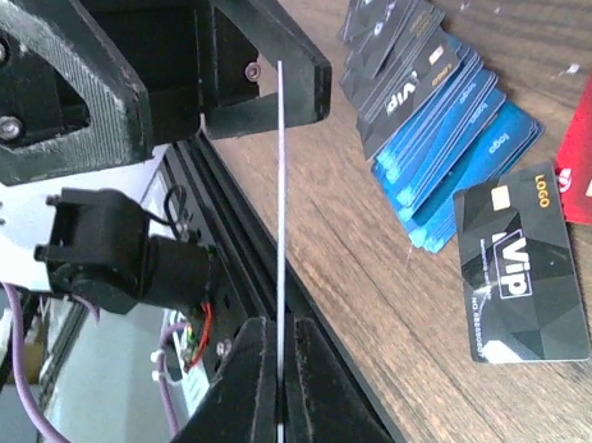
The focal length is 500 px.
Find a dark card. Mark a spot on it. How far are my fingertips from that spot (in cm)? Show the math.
Where the fingertips would meet: pixel (279, 348), depth: about 9.5 cm
Dark card: pixel (522, 292), depth: about 22.1 cm
Forward = object depth - fingertip depth = 22.1 - 9.5 = 12.6 cm
Right of the fingertips: about 11.0 cm
Down from the fingertips: about 2.1 cm
Straight-line distance = sqrt(forward^2 + right^2 + down^2) = sqrt(12.6^2 + 11.0^2 + 2.1^2) = 16.9 cm
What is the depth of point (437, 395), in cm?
24.1
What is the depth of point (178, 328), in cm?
49.4
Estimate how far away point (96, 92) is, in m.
0.10
